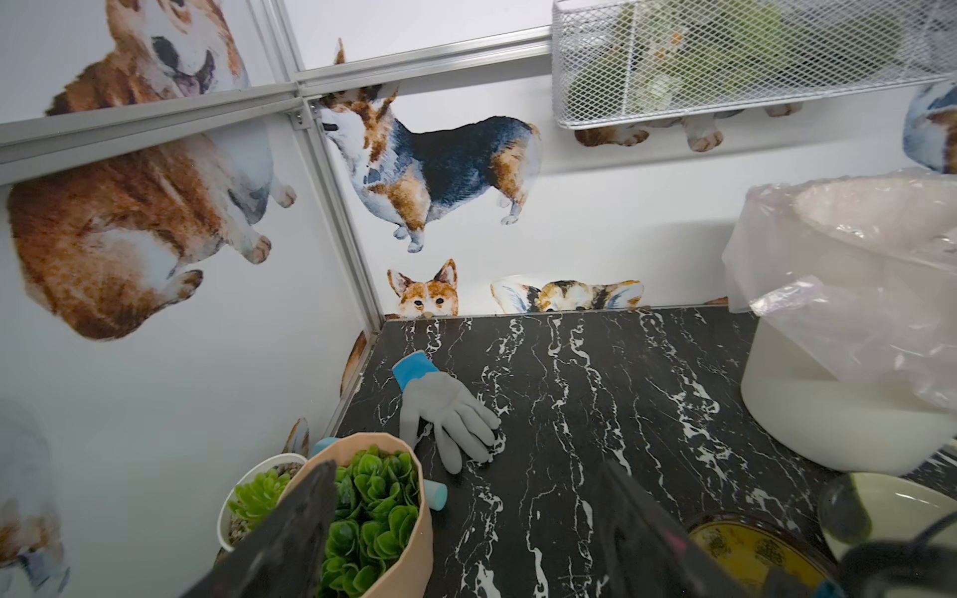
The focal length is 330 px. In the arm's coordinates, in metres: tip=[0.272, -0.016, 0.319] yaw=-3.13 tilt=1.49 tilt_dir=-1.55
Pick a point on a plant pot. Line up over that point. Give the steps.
Plant pot: at (422, 539)
Going straight down, the gripper lands: below the image
Offset right in the image ~ -0.063 m
Offset up in the image ~ 0.082 m
Image right, in the arm's axes = (cos(yaw), sin(yaw)) = (cos(-3.13), sin(-3.13)) = (-1.000, -0.012)
Image up, in the arm's axes = (-sin(yaw), cos(yaw)) = (0.012, -1.000)
Move = offset right * image right + offset up * image up = -0.063 * (-1.000, -0.012) + 0.082 * (0.012, -1.000) = (0.064, -0.081) m
Goal = tip + move = (0.272, -0.016) + (0.064, -0.081) = (0.336, -0.097) m
Length of the move = sqrt(0.064**2 + (-0.081)**2) = 0.103 m
Already lined up (within 0.02 m)? 0.103 >= 0.02, so no
